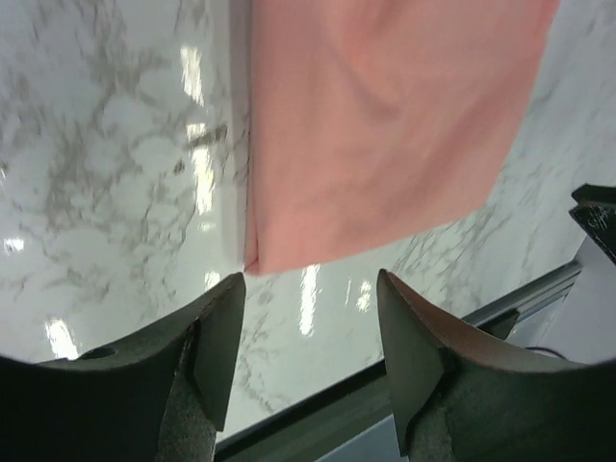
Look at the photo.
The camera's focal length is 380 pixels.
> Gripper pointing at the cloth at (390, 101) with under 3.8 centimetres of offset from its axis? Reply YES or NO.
NO
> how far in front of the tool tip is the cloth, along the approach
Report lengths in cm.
13.9 centimetres
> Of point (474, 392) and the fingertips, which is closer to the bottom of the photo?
point (474, 392)
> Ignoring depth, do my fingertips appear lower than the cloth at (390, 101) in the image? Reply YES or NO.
YES
